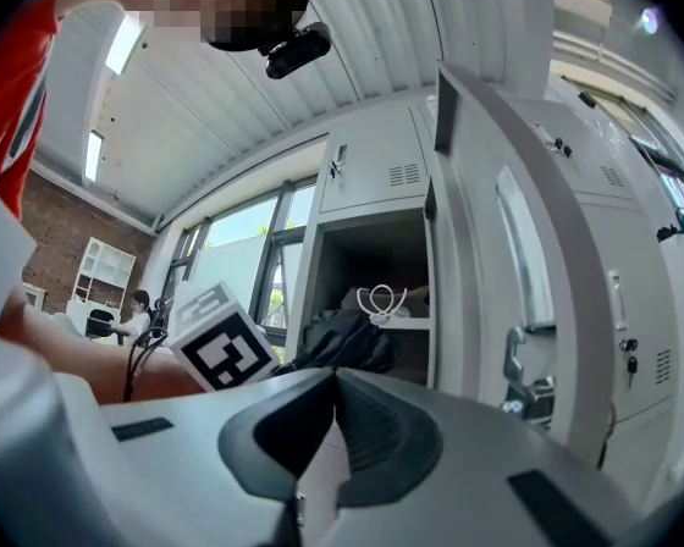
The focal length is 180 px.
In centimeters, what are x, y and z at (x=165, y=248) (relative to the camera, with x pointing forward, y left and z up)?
(251.2, 314.7, 45.7)

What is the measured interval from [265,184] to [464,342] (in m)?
2.26

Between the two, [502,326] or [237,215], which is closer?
[502,326]

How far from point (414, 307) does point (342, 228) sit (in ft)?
0.85

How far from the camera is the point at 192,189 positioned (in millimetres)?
2278

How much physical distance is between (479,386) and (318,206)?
0.45 meters

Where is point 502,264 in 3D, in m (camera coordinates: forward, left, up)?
(0.104, -0.110, 0.006)

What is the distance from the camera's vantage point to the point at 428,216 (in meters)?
0.32

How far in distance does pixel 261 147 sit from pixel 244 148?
318 millimetres

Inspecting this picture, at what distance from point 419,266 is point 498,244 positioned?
477 mm

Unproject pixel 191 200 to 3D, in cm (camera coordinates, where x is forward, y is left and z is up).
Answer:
(223.4, 229.7, 112.1)

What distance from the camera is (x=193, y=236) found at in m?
2.64

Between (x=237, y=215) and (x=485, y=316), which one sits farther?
(x=237, y=215)

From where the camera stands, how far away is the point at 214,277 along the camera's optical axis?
6.305 feet

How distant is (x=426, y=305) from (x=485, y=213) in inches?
13.05

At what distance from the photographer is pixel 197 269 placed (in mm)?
2184

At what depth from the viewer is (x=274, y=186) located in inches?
74.71

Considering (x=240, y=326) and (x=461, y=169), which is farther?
(x=461, y=169)

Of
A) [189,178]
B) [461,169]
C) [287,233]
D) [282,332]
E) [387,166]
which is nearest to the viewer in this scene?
[461,169]

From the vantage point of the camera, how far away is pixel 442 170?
18.9cm

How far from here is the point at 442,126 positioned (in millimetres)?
169

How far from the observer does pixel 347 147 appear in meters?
0.49

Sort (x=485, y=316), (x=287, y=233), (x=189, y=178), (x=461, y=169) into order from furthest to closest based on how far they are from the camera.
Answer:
(x=189, y=178) > (x=287, y=233) > (x=461, y=169) > (x=485, y=316)
